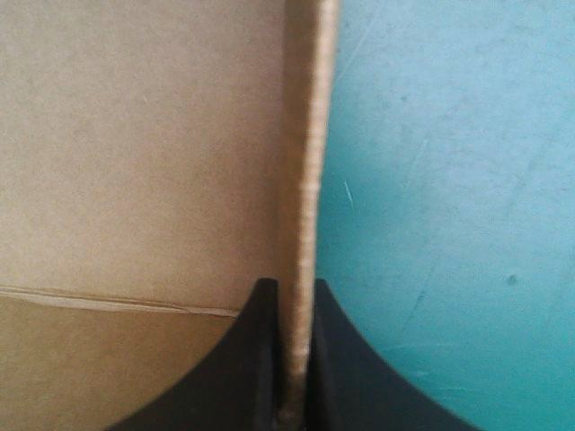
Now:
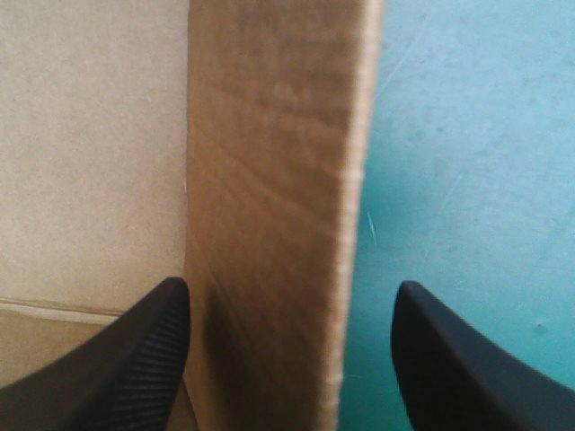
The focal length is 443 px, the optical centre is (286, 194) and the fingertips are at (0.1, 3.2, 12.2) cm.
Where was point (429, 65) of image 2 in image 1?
[389, 39]
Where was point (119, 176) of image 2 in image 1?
[118, 171]
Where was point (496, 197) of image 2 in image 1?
[460, 158]
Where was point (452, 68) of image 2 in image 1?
[410, 40]
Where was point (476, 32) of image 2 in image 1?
[429, 6]
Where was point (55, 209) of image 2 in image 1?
[59, 203]
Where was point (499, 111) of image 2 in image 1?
[456, 77]
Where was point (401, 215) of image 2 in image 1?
[374, 181]
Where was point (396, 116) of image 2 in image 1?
[363, 89]
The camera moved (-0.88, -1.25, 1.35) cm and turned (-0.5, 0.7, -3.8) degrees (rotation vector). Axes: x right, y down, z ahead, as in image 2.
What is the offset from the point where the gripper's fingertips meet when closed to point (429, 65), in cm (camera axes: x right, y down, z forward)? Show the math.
Same point in image 1: (389, 39)
Lens distortion: small
With the camera's turn undone = (389, 39) rotated by (0.5, -0.7, 3.8) degrees = (394, 42)
Parallax in x = 394 - 429 = -35 px
Pixels from centre = 394 - 286 = 108 px
Depth = (focal length * move right - pixels from centre * move ahead) / parallax = (443 * (-0.88) - 108 * 1.35) / (-35) = (-389.84 - 145.8) / (-35) = -535.64 / (-35) = 15.3 cm
Right of the camera = (x - centre x) * depth / focal length = (429 - 286) * 15.3 / 443 = 4.9 cm
Down from the camera = (y - centre y) * depth / focal length = (65 - 194) * 15.3 / 443 = -4.5 cm
Offset = (right, down, depth) - fingertips = (4.9, -4.5, 15.3) - (0.1, 3.2, 12.2) = (4.8, -7.7, 3.1) cm
Between the fingers? no
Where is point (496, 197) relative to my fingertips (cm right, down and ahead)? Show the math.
Same point in image 1: (460, 158)
Lens distortion: small
With the camera's turn undone = (460, 158) rotated by (0.5, -0.7, 3.8) degrees = (456, 166)
Parallax in x = 456 - 496 = -40 px
Pixels from centre = 456 - 286 = 170 px
Depth = (focal length * move right - pixels from centre * move ahead) / parallax = (443 * (-0.88) - 170 * 1.35) / (-40) = (-389.84 - 229.5) / (-40) = -619.34 / (-40) = 15.5 cm
Right of the camera = (x - centre x) * depth / focal length = (496 - 286) * 15.5 / 443 = 7.3 cm
Down from the camera = (y - centre y) * depth / focal length = (197 - 194) * 15.5 / 443 = 0.1 cm
Offset = (right, down, depth) - fingertips = (7.3, 0.1, 15.5) - (0.1, 3.2, 12.2) = (7.2, -3.1, 3.3) cm
Between the fingers? no
